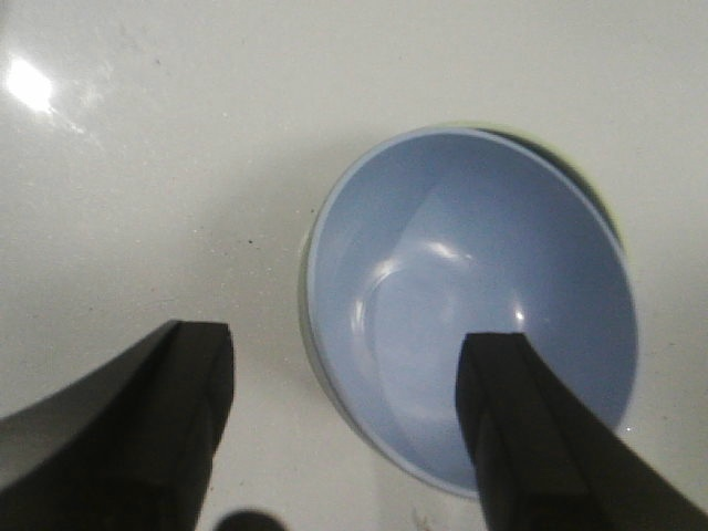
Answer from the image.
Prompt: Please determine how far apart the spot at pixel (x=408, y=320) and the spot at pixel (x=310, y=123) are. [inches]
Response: Around 4.2 in.

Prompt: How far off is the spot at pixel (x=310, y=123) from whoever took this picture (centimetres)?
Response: Around 26.3 cm.

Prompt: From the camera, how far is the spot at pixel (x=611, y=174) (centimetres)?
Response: Around 28.4 cm.

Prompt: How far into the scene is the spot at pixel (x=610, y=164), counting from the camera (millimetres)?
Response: Around 285 mm.

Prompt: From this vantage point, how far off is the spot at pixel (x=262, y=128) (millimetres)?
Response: Around 260 mm.

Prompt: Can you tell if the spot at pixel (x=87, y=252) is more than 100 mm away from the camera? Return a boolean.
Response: True

